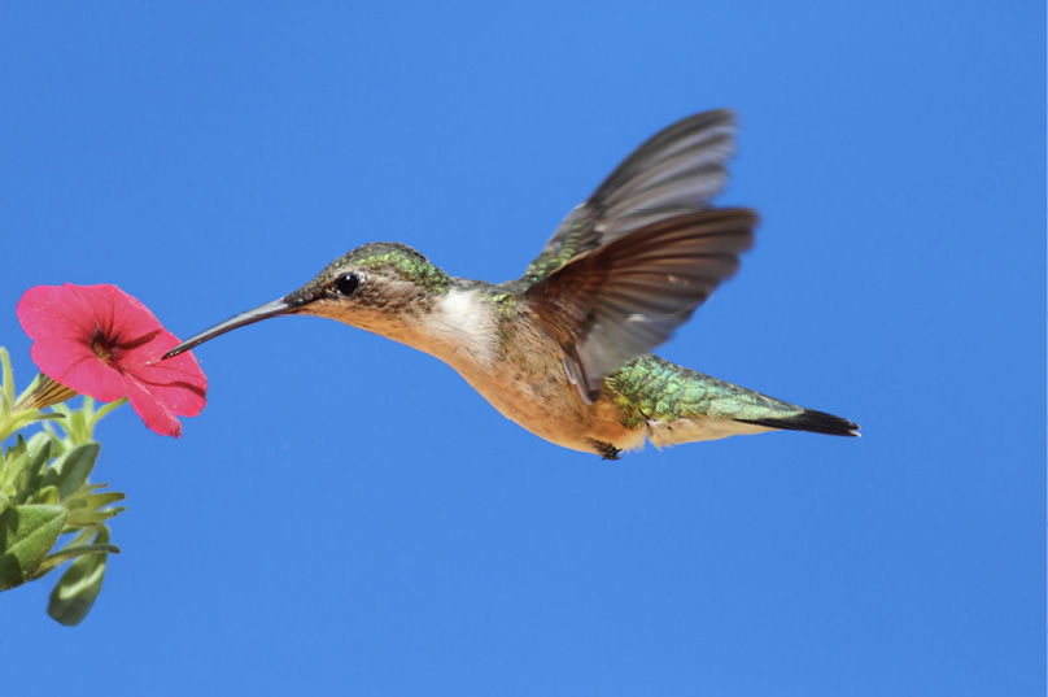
- est. distance the pink flower @ column 112, row 352 to the hummingbird @ column 580, row 306: 6.1 centimetres
- the pink flower distance to camera: 18.2 centimetres
- length estimate for the hummingbird @ column 580, row 306: 9.3 centimetres
